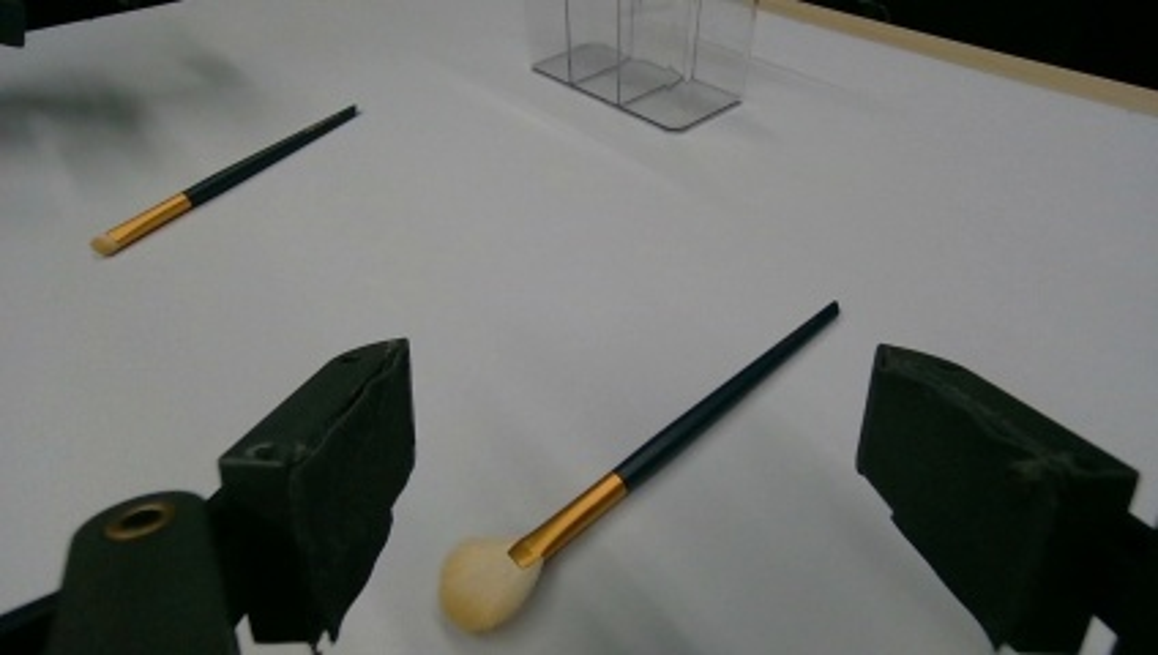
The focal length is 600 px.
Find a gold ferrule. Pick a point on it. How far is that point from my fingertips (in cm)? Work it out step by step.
Where the fingertips would meet: at (625, 362), depth: about 11.2 cm
Gold ferrule: at (553, 536), depth: about 15.5 cm
Ahead = object depth - fingertip depth = 15.5 - 11.2 = 4.3 cm
Right of the fingertips: about -1.6 cm
Down from the fingertips: about 4.8 cm
Total distance = sqrt(ahead^2 + right^2 + down^2) = sqrt(4.3^2 + (-1.6)^2 + 4.8^2) = 6.6 cm
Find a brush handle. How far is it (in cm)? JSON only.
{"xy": [678, 435], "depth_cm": 17.7}
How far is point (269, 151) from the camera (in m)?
0.315
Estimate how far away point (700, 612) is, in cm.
14.5
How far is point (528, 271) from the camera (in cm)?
24.0
